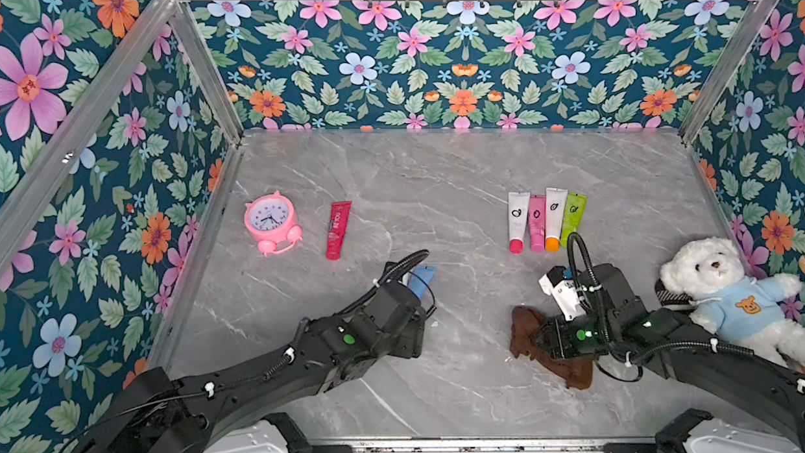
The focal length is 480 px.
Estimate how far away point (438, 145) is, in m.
1.196
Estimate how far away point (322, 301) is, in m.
0.937
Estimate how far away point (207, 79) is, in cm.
110.4
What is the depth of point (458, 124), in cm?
124.3
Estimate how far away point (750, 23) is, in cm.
98.4
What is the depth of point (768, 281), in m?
0.855
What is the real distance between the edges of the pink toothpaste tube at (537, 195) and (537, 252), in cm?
14.3
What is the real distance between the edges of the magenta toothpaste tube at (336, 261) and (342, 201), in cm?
14.0
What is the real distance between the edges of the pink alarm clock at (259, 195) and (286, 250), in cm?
13.7
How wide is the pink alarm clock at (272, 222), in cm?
10.7
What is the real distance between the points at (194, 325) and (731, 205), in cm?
118.6
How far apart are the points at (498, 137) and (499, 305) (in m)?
0.449
